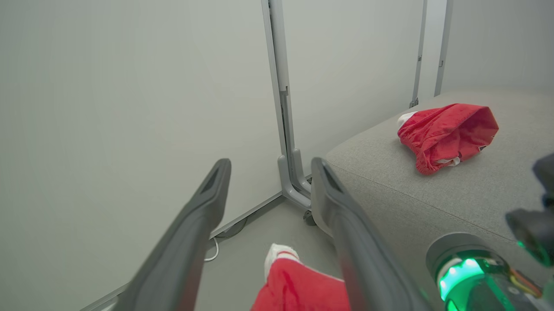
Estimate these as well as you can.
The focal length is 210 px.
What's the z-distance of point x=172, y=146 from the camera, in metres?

0.589 m from the camera.

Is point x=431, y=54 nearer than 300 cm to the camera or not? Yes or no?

yes

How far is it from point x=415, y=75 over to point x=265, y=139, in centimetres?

About 122.1 cm.

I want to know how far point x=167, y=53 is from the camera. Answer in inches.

20.7 in from the camera.

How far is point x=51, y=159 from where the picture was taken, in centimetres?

It's 43.9 cm away.

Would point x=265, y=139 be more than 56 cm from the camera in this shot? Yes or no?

yes

